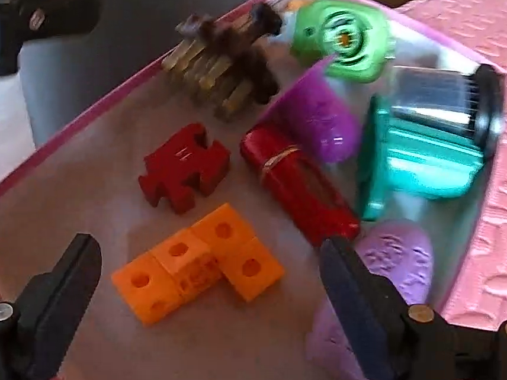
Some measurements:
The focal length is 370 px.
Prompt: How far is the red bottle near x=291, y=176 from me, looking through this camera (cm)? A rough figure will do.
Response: 16 centimeters

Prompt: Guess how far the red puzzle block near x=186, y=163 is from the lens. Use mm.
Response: 179 millimeters

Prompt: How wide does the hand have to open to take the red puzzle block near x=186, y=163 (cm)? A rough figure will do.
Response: 3 centimeters

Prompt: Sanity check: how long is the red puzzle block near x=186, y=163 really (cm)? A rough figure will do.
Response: 5 centimeters

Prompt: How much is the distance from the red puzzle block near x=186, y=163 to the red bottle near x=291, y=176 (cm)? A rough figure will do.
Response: 5 centimeters

